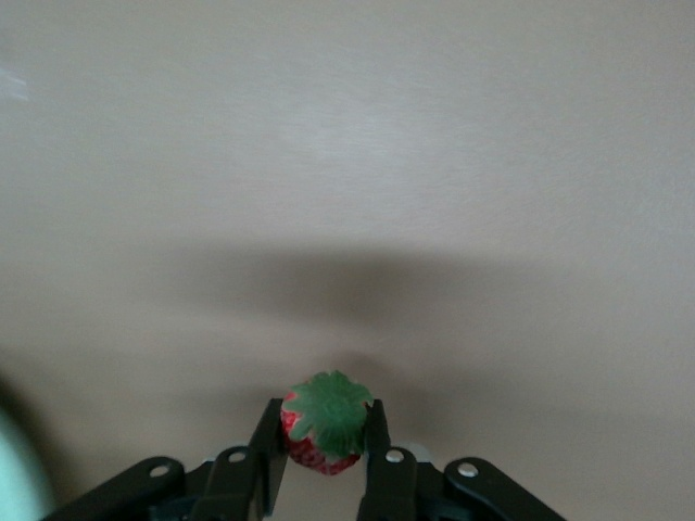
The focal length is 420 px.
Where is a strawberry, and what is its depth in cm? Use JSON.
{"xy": [324, 409], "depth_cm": 13.8}
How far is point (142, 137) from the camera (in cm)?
18.5
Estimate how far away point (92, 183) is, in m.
0.189
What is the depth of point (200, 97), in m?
0.182
